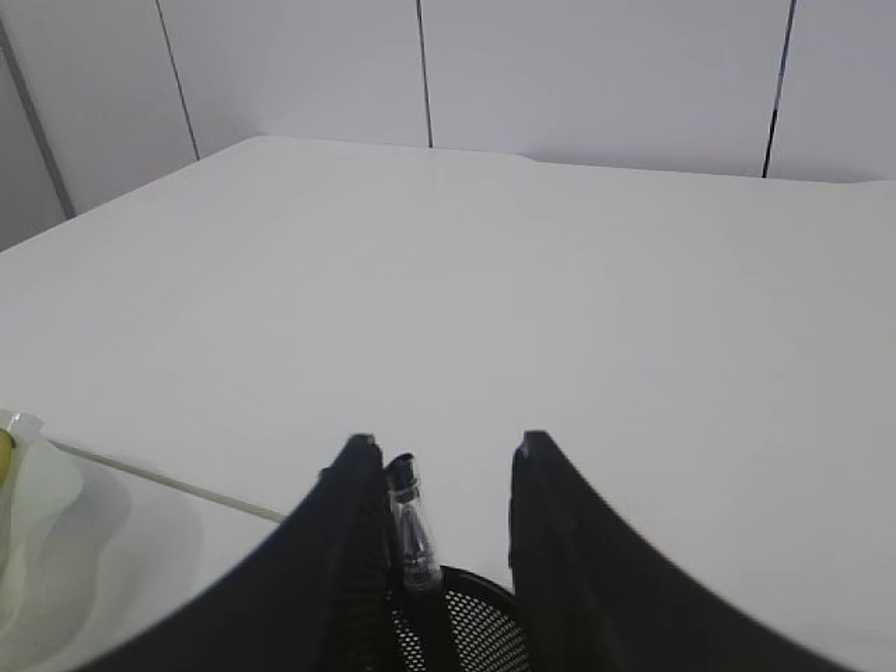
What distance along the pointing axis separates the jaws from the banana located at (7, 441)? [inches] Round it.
8
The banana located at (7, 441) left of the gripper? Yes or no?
Yes
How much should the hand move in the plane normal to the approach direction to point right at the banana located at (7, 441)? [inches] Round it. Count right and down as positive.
(-9, 5)
